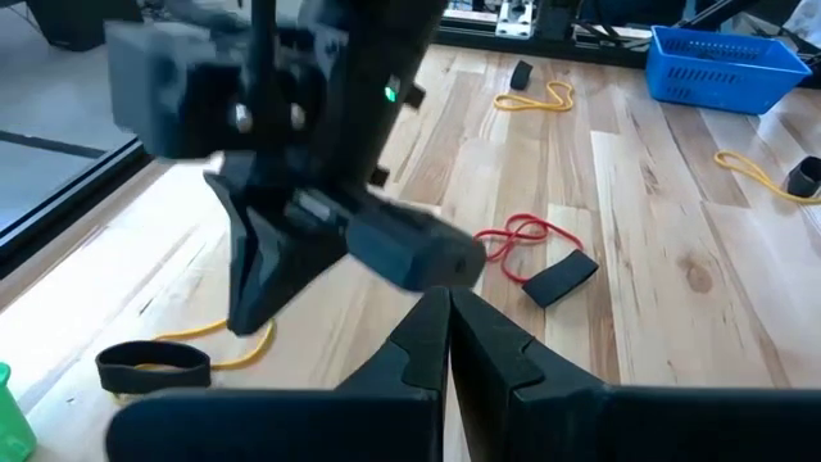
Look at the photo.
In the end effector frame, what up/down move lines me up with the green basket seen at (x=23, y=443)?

4.2 inches down

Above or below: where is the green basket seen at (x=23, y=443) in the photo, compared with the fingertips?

below

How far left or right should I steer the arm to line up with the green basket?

7.7 inches left

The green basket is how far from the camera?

7.8 inches

